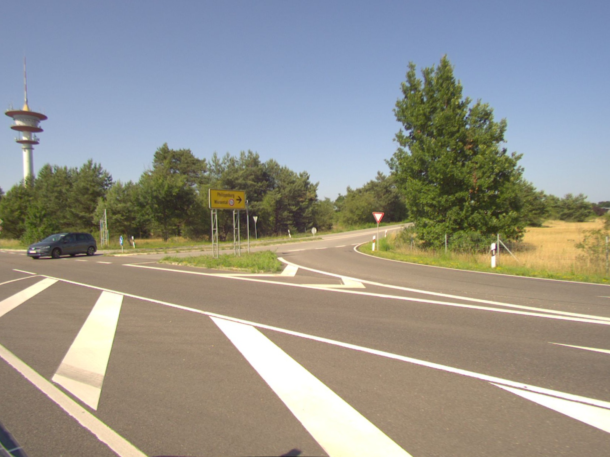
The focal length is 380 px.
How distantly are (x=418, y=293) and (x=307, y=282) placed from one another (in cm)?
315

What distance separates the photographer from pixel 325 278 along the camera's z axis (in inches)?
465

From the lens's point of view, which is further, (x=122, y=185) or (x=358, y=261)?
(x=122, y=185)

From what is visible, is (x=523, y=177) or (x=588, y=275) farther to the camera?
(x=523, y=177)

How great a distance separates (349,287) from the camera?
33.1 feet

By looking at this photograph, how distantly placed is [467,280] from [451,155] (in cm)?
948

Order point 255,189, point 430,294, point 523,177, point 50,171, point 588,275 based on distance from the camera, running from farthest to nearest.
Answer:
point 50,171 → point 255,189 → point 523,177 → point 588,275 → point 430,294

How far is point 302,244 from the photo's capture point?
34353 millimetres

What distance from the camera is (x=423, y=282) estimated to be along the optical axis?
11126 millimetres

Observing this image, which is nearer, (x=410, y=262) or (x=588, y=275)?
(x=588, y=275)

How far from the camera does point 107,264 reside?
18236mm

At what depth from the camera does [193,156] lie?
74445mm

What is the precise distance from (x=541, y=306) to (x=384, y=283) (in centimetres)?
412

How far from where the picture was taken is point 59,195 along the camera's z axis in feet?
182

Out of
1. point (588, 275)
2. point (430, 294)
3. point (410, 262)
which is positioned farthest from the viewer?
point (410, 262)

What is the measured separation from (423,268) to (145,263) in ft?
41.3

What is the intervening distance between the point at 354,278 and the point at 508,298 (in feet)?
14.3

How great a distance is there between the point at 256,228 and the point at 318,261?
31337 millimetres

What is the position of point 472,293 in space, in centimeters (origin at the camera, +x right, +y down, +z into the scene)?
(388, 146, 905)

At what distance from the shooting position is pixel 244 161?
54.9 m

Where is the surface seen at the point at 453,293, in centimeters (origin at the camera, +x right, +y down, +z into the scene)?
(347, 148, 912)

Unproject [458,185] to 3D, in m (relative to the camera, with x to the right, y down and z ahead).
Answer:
(8.02, -2.22, 20.44)

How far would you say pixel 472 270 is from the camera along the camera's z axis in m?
14.7
